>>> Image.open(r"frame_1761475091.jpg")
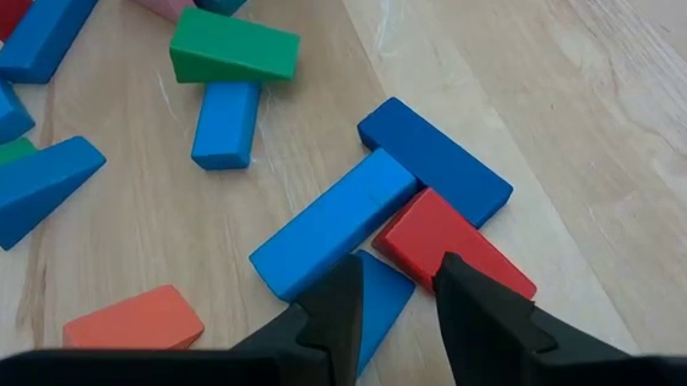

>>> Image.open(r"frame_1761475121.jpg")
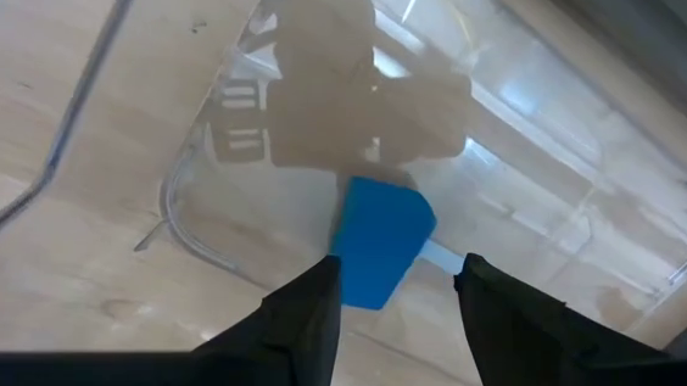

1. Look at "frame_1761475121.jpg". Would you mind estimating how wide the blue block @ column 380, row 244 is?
I'd say 3.3 centimetres.
